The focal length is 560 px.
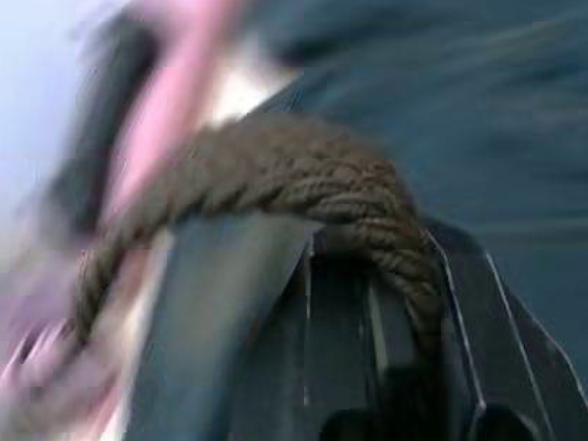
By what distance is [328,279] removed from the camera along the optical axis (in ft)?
0.216

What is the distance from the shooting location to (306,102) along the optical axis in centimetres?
37.6

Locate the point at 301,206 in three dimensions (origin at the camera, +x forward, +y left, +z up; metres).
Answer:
(0.068, -0.001, 0.002)

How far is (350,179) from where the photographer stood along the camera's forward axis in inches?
2.71

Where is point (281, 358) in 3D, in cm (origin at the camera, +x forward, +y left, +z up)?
(6.0, 0.1, -1.5)

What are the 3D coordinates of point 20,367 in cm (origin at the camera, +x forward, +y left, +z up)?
(40.9, 19.1, -10.3)

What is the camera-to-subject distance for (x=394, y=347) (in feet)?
0.201

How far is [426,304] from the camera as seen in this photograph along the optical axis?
65 millimetres

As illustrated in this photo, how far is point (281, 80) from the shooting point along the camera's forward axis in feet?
1.370

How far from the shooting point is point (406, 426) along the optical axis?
0.202ft

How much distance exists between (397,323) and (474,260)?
13 mm

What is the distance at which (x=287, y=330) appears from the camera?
6.3 cm

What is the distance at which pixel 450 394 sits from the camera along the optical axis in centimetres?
5.9
